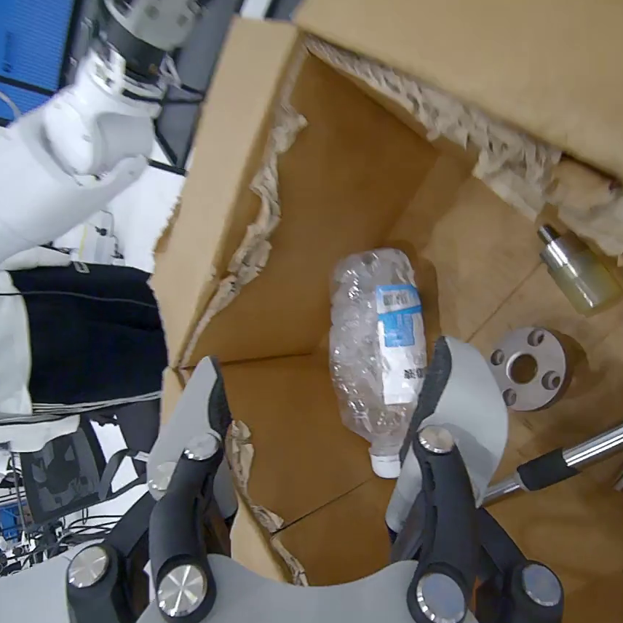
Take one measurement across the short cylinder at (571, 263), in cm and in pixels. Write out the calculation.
Physical size ≈ 6.4 cm
Edges: (541, 225), (607, 307)
Apparent size = sqrt((607 - 541)^2 + (307 - 225)^2) = 105 px
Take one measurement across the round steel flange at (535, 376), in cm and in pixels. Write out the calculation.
Physical size ≈ 4.9 cm
Edges: (515, 329), (548, 406)
Apparent size = sqrt((548 - 515)^2 + (406 - 329)^2) = 84 px
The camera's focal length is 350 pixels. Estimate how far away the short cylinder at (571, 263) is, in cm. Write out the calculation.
Distance from the camera = focal length * physical size / apparent size = 350 * 6.4 / 105 = 21.3 cm
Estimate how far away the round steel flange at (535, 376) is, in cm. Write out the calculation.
Distance from the camera = focal length * physical size / apparent size = 350 * 4.9 / 84 = 20.4 cm
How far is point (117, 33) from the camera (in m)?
0.31
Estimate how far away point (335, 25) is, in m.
0.14
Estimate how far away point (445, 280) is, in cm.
28.2
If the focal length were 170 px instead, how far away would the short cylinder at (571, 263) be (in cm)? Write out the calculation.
Distance from the camera = focal length * physical size / apparent size = 170 * 6.4 / 105 = 10.4 cm
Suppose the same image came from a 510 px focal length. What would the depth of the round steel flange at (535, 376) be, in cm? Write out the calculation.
Distance from the camera = focal length * physical size / apparent size = 510 * 4.9 / 84 = 29.8 cm
